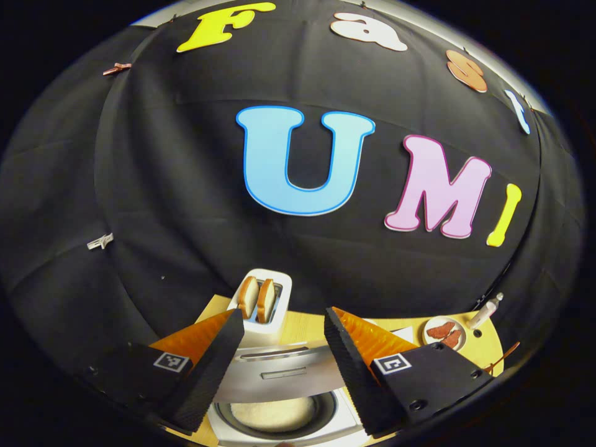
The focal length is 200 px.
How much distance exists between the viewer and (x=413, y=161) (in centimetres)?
43.1

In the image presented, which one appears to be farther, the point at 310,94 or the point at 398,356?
the point at 310,94

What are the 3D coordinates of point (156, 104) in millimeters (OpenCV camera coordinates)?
(-397, -398, 357)

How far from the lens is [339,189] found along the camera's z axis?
0.485m

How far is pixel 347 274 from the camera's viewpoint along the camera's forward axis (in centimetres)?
57.4

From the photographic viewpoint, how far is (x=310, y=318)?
0.550 metres

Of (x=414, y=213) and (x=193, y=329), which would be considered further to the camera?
(x=414, y=213)

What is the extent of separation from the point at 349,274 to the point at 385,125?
48.3 centimetres

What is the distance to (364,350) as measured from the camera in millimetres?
87

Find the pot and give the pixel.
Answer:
[274, 415]

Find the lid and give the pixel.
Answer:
[282, 372]

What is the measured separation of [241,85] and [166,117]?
0.769 ft

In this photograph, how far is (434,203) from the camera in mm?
469

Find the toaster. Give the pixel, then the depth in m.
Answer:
[274, 325], 0.367 m

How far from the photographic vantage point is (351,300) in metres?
0.613

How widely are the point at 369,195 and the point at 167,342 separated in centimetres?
50.9

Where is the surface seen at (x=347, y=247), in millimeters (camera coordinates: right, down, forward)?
(139, 75, 540)

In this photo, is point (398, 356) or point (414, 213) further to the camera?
point (414, 213)

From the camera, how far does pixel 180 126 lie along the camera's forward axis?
16.34 inches

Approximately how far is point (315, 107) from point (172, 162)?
41.2 centimetres
